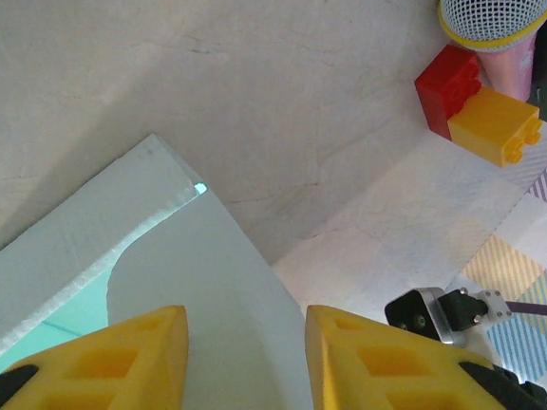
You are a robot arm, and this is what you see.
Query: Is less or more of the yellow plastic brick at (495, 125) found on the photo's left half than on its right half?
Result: Less
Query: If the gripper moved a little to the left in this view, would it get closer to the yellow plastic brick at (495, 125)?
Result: No
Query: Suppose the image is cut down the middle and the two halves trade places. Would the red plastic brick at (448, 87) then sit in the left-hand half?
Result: Yes
